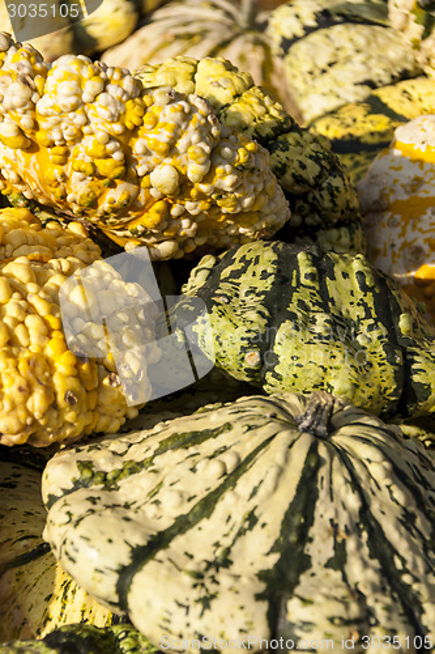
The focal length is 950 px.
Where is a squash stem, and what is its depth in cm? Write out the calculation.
Pixel: (318, 415)
Opposite edges: (310, 433), (327, 393)
Size in the image = sqrt((327 - 310)**2 + (433 - 393)**2) = 43 px
Real size ~ 1.6 cm
Depth = focal length * real size / size in the image = 950 * 1.6 / 43 = 35.3 cm
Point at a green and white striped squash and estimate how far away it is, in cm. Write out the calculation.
Pixel: (284, 145)
Opposite edges: (182, 56), (362, 250)
Size in the image = sqrt((362 - 182)**2 + (250 - 56)**2) = 265 px
Real size ~ 12.5 cm
Depth = focal length * real size / size in the image = 950 * 12.5 / 265 = 44.8 cm
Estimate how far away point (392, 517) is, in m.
0.319
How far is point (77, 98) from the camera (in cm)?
35.9
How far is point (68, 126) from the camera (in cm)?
36.2
